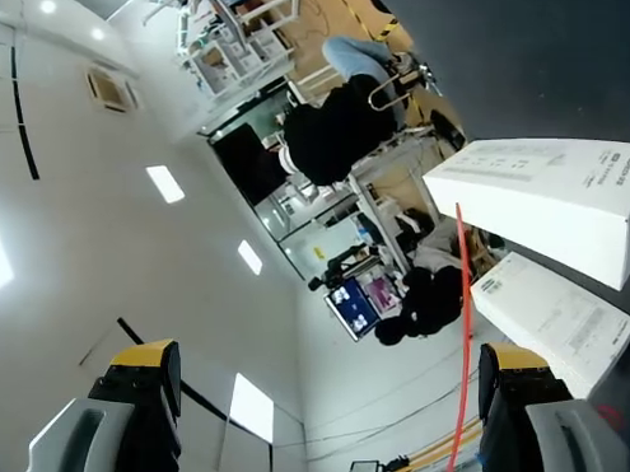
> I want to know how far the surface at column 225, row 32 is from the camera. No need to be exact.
roughly 3.3 m
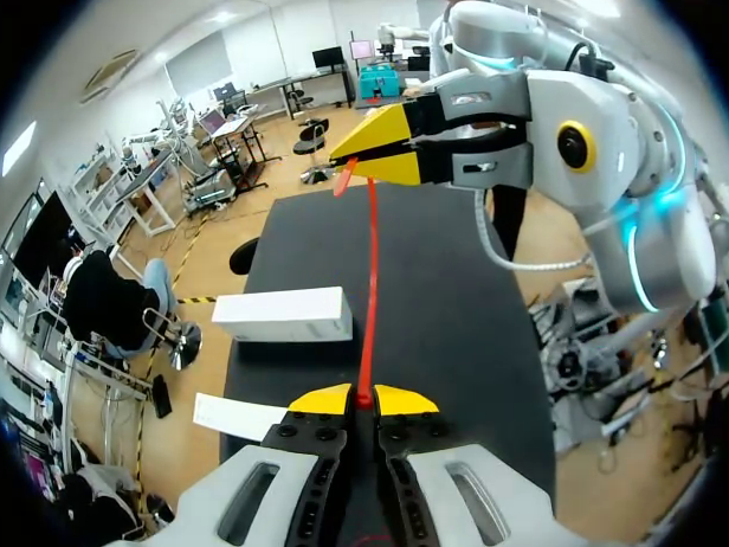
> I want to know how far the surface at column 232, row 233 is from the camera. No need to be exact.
roughly 2.1 m
